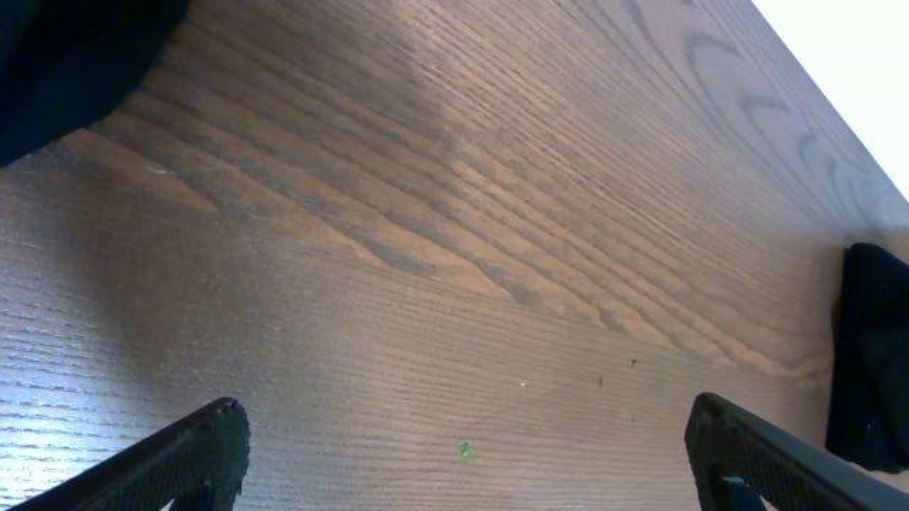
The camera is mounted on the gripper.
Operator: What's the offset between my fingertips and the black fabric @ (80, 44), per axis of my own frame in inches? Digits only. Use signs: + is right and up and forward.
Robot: (-4.6, +2.7, +3.4)
